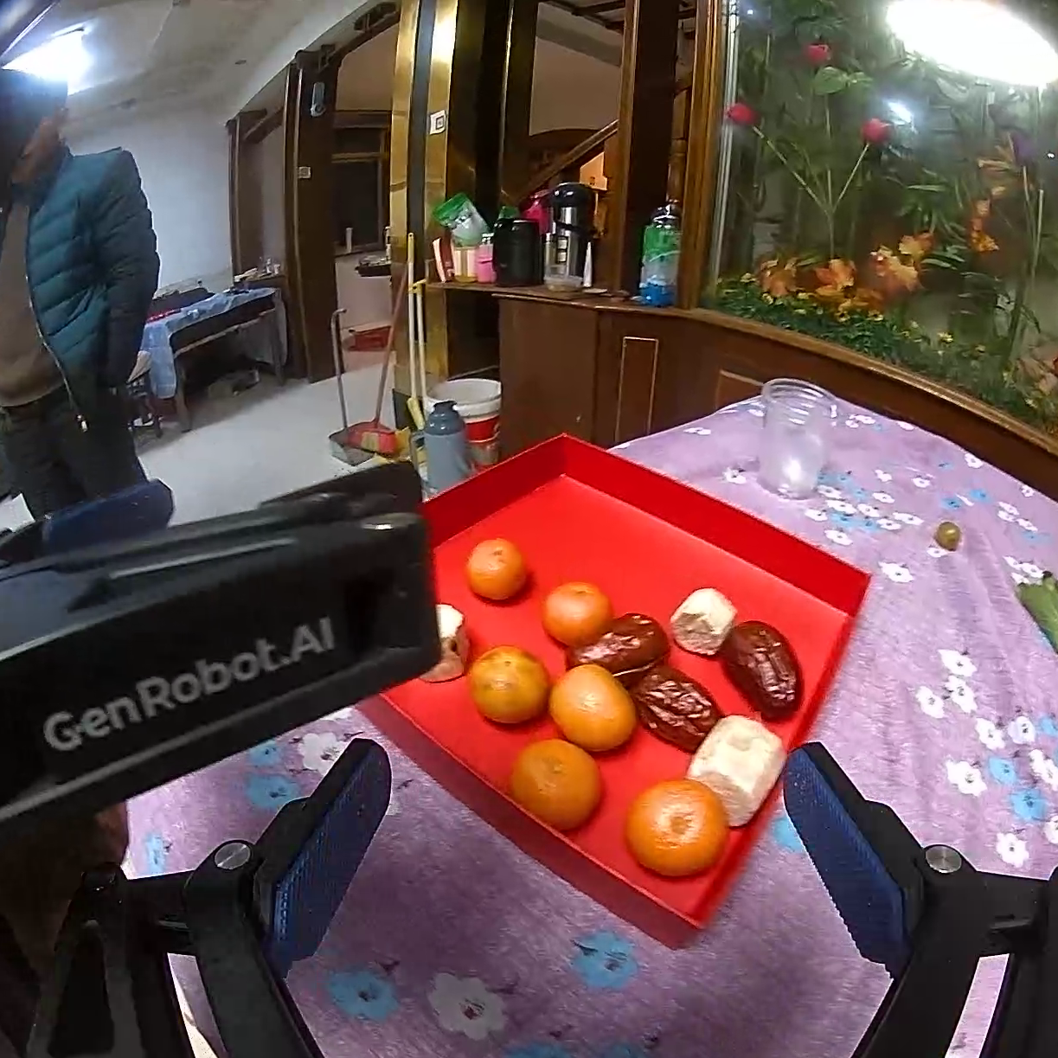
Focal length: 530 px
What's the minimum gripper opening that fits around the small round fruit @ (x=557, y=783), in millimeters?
34
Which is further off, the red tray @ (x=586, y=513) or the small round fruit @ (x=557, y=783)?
red tray
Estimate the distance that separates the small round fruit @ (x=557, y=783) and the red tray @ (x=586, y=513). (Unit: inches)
8.6
